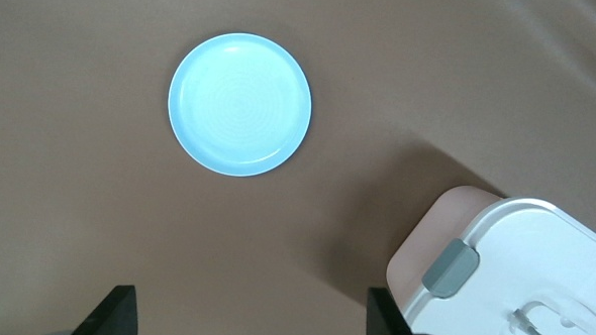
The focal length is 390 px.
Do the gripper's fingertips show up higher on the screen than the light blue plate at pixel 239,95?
no
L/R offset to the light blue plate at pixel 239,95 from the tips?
3.8cm left
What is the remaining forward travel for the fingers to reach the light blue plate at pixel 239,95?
36.7cm
